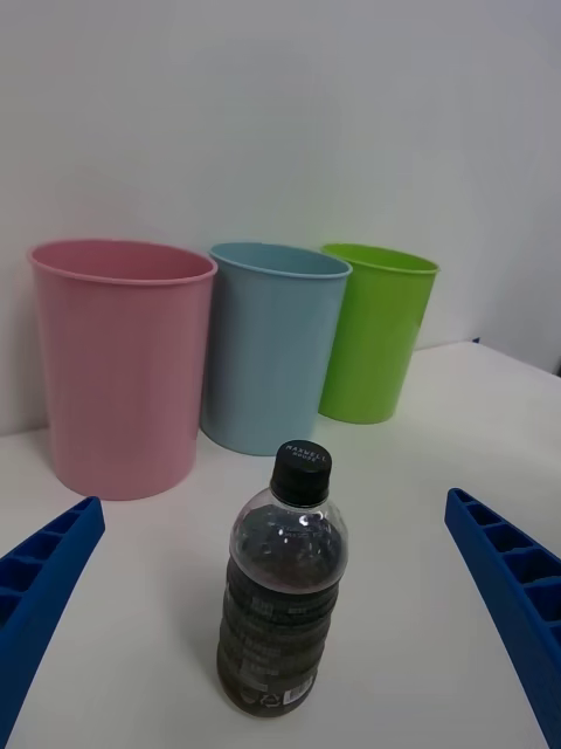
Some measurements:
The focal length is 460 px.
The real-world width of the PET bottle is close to 2.6 inches.
